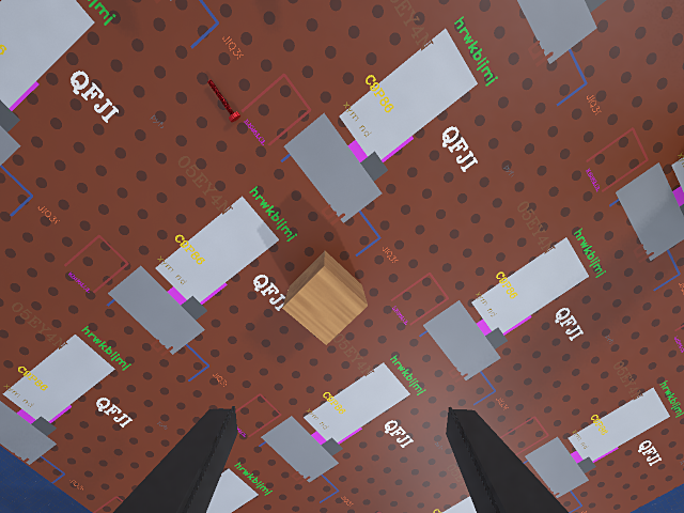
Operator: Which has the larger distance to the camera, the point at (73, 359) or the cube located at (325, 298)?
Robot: the point at (73, 359)
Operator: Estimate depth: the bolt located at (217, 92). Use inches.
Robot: 7.5 inches
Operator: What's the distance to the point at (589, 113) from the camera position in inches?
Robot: 8.1 inches
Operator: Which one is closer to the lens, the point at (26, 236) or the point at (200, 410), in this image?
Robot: the point at (26, 236)
